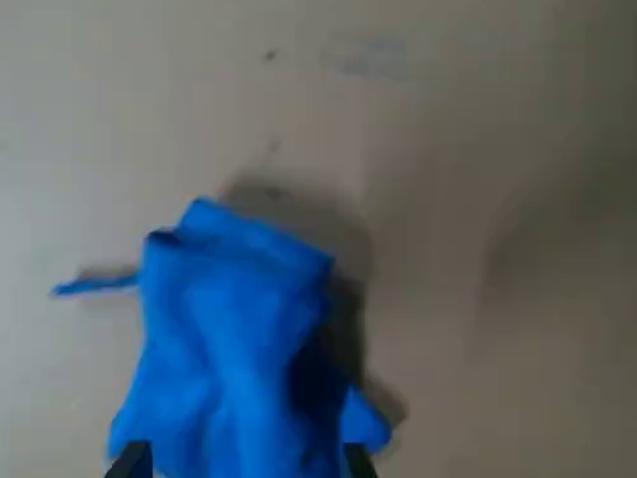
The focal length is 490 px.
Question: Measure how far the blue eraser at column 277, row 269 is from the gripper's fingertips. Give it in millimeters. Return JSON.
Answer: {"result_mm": null}

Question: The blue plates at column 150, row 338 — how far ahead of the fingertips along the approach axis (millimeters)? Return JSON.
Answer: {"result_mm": null}

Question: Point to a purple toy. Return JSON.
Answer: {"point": null}

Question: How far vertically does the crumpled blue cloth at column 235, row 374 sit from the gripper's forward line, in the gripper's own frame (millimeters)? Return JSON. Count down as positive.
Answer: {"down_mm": -13}

